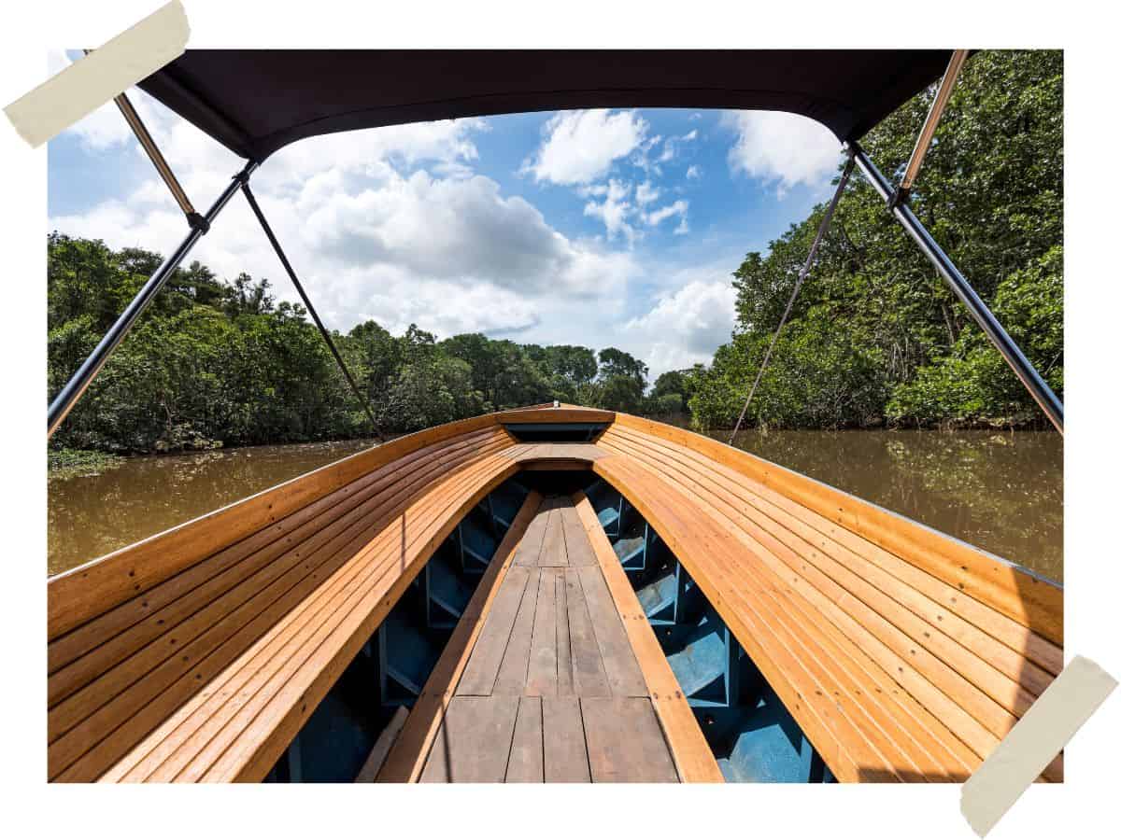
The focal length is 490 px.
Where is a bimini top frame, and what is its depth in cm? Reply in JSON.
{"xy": [526, 82], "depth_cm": 98.6}
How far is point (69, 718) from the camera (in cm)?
72.3
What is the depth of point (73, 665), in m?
0.75
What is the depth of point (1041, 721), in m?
0.62
